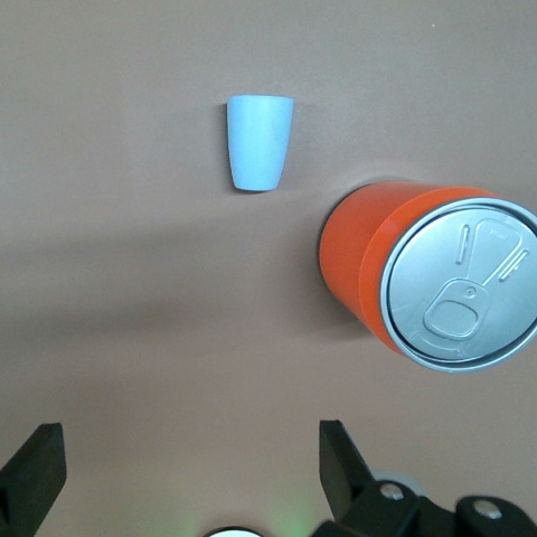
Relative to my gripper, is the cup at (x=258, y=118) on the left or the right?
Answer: Right.
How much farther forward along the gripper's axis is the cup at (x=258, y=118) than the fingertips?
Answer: About 34.3 cm.
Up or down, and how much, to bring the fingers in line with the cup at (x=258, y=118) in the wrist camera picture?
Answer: Up 19.1 cm.
